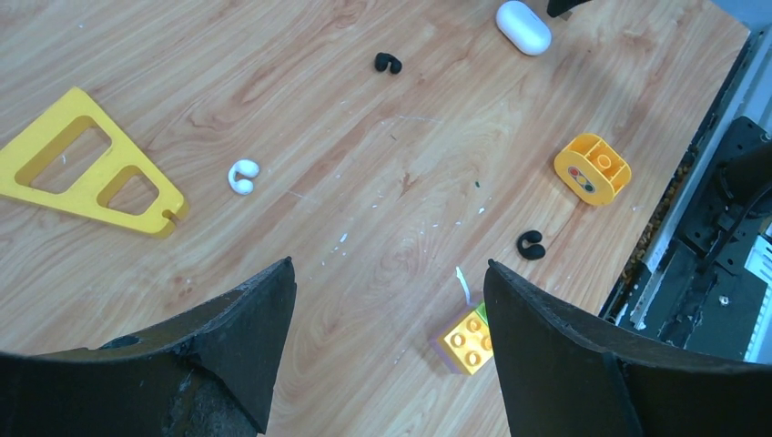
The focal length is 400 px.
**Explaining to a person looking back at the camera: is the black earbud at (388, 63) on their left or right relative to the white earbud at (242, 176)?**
left

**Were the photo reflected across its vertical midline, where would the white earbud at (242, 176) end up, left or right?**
right

